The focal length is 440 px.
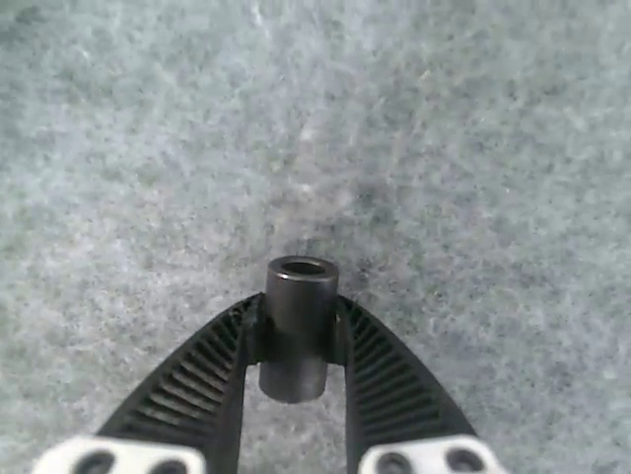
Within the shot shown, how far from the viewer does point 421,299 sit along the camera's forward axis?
133 millimetres

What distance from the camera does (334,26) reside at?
0.12 metres

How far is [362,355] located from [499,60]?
0.09m

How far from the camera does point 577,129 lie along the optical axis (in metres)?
0.13

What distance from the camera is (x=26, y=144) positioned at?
4.87 inches

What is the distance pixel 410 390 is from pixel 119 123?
0.10m

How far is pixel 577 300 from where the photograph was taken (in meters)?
0.14

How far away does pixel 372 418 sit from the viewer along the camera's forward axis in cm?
8.6

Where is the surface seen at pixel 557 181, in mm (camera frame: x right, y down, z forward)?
(68, -16, 130)

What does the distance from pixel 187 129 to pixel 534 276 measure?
0.360 ft

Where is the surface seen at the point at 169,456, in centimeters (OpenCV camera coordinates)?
(-2.5, 3.5, 7.2)

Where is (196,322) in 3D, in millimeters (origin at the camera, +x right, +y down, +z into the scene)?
(-38, 25, 131)

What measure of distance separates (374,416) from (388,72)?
9.0 cm

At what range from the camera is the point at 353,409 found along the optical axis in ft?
0.29

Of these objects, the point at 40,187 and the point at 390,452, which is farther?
the point at 40,187

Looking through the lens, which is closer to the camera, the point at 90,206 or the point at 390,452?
the point at 390,452

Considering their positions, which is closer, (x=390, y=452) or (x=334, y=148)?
(x=390, y=452)

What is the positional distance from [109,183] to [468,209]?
0.10 metres

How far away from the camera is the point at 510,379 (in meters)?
0.14

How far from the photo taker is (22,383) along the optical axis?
13.1cm

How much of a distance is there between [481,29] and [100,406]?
155 millimetres
